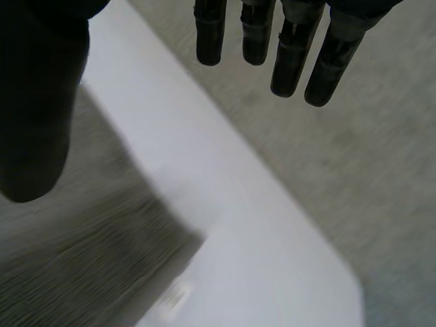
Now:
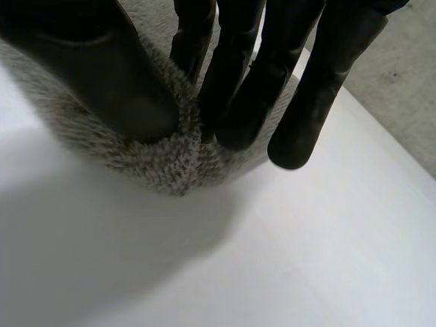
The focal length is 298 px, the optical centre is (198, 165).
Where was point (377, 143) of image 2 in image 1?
[224, 158]
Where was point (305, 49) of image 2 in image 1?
[181, 67]
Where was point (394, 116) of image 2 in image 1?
[255, 133]
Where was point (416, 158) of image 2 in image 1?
[273, 171]
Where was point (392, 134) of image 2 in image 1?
[254, 149]
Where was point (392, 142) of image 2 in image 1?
[250, 157]
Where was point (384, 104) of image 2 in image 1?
[247, 122]
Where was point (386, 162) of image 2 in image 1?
[223, 177]
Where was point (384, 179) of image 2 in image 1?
[207, 193]
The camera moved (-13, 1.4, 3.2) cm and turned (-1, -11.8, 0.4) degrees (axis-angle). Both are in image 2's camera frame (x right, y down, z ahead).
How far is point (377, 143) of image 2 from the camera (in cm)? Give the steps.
In image 1: (224, 158)
Lens distortion: small
Without the rotation = (224, 158) rotated by (1, 11.8, -0.4) degrees = (288, 152)
Shift in x = 288 − 377 = -89 px
Pixels from centre = 288 − 198 = 90 px
Depth = (focal length × move right − pixels from centre × move ahead) ÷ shift = (298 × (-13) − 90 × 3.2) ÷ (-89) = (-3874 − 288) ÷ (-89) = -4162 ÷ (-89) = 46.8 cm
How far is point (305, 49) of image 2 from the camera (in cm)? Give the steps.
In image 1: (181, 67)
Lens distortion: small
Without the rotation = (181, 67) rotated by (1, 11.8, -0.4) degrees = (242, 60)
Shift in x = 242 − 305 = -63 px
Pixels from centre = 242 − 198 = 44 px
Depth = (focal length × move right − pixels from centre × move ahead) ÷ shift = (298 × (-13) − 44 × 3.2) ÷ (-63) = (-3874 − 140.8) ÷ (-63) = -4014.8 ÷ (-63) = 63.7 cm
